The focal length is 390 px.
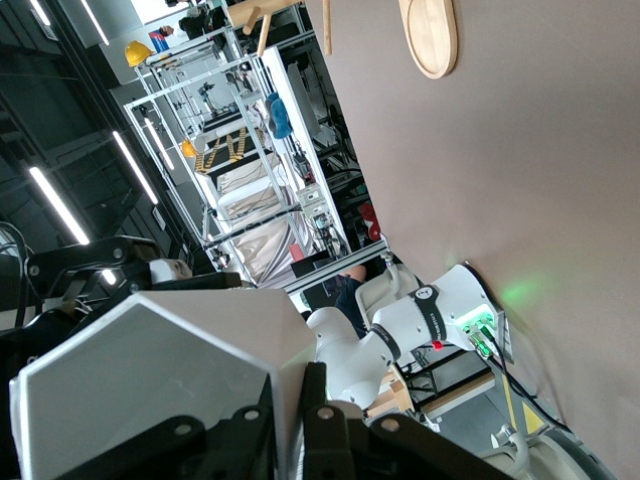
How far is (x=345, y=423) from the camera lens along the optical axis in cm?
11.3

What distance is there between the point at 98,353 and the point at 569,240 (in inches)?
22.71

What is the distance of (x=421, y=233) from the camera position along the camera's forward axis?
1137 mm

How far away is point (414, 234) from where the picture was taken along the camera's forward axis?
120.7 cm

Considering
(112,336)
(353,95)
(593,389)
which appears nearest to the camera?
(112,336)

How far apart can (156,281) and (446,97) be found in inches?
22.85

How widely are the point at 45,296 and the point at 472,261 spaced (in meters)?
0.80

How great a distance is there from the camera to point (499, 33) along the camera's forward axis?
0.49 m

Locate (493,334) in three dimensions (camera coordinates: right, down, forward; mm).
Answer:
(395, 215, 878)

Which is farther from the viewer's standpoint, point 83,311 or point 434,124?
point 434,124

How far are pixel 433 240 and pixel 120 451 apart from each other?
103.5 cm

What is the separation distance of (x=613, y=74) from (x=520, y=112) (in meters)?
0.15

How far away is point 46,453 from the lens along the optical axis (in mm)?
140

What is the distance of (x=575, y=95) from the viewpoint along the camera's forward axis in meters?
0.42

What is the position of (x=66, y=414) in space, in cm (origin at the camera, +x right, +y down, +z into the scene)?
(-9.5, 6.5, 14.5)

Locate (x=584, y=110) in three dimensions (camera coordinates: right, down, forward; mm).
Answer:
(286, -140, 415)

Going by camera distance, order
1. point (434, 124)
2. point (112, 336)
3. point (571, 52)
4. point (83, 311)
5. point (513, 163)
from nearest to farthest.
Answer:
point (112, 336)
point (83, 311)
point (571, 52)
point (513, 163)
point (434, 124)

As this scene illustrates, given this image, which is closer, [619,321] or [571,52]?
[571,52]

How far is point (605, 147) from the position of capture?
410 millimetres

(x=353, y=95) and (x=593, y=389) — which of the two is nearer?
(x=593, y=389)

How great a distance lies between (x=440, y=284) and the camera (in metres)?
0.92

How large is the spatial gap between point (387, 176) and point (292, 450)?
3.735 ft

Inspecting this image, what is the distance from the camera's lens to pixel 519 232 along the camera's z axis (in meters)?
0.64
